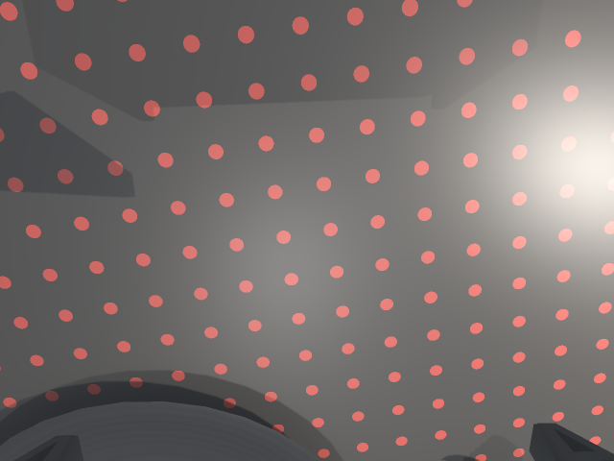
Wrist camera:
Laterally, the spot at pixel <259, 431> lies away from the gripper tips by 2.0 cm to the left.
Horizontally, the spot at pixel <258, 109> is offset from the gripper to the left.
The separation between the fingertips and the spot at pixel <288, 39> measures 13.6 cm.
